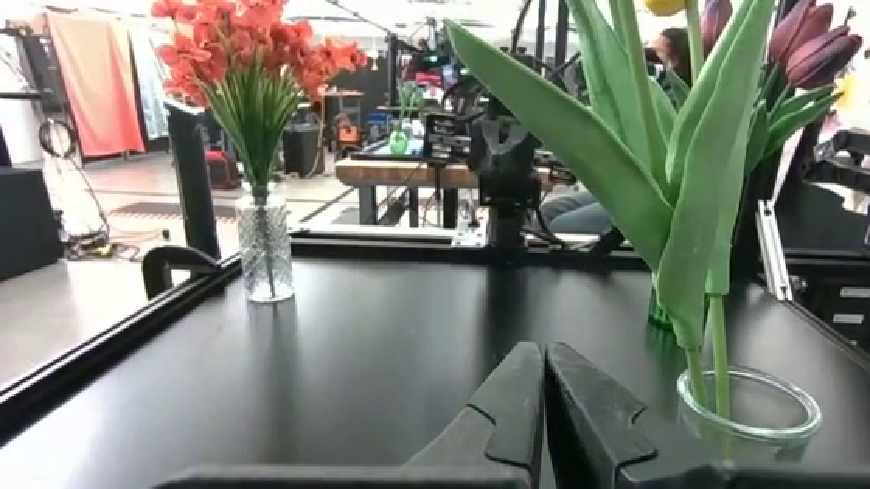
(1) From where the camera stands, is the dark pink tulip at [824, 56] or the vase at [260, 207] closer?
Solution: the dark pink tulip
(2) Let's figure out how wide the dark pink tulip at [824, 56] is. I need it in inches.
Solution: approximately 1.2 in
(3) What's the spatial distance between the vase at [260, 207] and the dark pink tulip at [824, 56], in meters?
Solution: approximately 0.546 m
